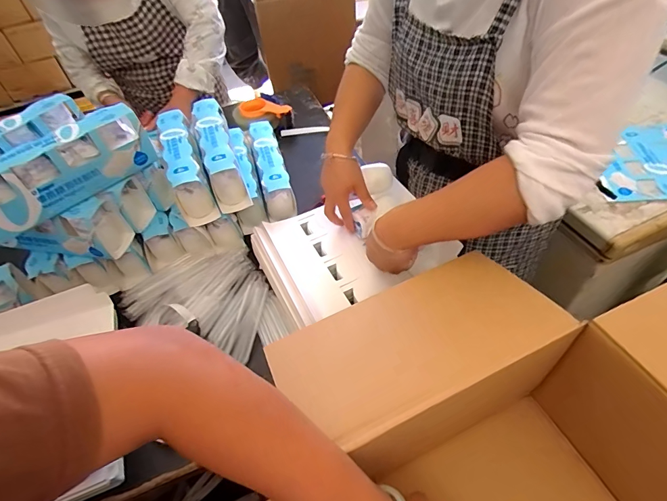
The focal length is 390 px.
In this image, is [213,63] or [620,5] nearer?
[620,5]

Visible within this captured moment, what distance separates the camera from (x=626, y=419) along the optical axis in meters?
0.47

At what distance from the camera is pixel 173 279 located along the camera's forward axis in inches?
28.13

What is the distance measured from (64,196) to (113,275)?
185 millimetres

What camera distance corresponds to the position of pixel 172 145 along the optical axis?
2.376ft

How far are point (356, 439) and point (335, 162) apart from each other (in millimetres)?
450

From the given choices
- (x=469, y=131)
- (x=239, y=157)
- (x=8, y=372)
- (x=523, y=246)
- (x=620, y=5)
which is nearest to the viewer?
(x=8, y=372)

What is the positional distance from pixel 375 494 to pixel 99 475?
1.284ft

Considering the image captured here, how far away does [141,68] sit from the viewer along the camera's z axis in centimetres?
110.6

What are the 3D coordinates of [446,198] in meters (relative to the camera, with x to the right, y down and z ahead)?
(0.139, -0.065, 0.479)

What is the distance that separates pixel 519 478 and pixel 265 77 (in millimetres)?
2448

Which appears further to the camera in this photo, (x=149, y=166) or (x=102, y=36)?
(x=102, y=36)

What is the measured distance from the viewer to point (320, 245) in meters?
0.74

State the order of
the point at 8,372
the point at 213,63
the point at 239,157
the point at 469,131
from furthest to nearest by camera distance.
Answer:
1. the point at 213,63
2. the point at 239,157
3. the point at 469,131
4. the point at 8,372

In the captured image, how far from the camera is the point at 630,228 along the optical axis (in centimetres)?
75.8

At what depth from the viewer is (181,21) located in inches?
41.91

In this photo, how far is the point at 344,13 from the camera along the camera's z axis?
1274mm

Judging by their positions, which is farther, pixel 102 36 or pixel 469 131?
pixel 102 36

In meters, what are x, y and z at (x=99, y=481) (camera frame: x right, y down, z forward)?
(-0.300, 0.297, 0.499)

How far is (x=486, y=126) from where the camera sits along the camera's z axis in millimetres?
534

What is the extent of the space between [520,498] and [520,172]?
1.314ft

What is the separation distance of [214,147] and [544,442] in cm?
69.8

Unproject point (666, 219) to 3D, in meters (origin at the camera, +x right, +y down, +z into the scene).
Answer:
(0.651, -0.062, 0.758)
